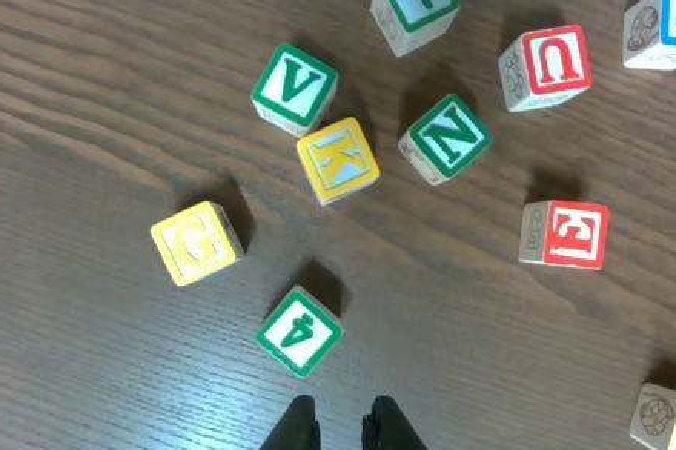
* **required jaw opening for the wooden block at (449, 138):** 3.7 centimeters
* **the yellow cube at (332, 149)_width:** 3.0 centimeters
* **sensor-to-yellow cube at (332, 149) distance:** 22.6 centimeters
